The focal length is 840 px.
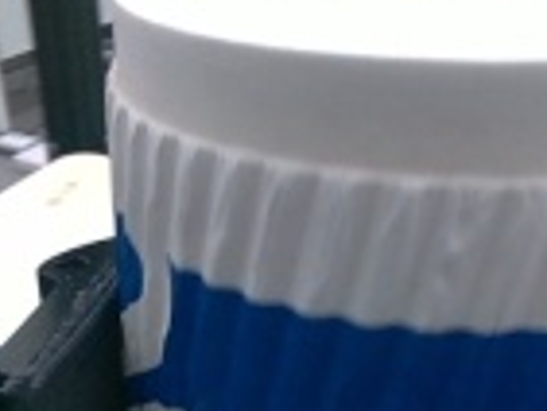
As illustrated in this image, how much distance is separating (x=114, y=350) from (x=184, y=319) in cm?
1.8

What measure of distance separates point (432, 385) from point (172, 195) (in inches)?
1.01

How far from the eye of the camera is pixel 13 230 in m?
0.561

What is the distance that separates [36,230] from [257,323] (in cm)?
51.7

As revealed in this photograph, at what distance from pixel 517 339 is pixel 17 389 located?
1.67 inches

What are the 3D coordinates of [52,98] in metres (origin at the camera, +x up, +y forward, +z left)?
(0.165, 1.372, 0.344)

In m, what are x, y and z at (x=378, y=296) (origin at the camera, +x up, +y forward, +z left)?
(-0.007, 0.061, -0.008)

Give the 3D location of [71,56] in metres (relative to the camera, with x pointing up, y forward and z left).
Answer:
(0.224, 1.331, 0.303)

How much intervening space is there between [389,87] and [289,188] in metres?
0.010

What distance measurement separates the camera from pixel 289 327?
64 mm

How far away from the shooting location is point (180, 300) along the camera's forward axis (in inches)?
2.81

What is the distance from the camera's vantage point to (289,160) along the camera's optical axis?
0.062 meters

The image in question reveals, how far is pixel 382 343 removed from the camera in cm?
6.2

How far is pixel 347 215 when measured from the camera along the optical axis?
60 millimetres

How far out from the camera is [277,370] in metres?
0.066

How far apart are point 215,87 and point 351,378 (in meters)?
0.024

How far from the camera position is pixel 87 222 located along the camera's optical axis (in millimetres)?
569

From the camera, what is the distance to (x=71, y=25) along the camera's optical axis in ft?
4.300
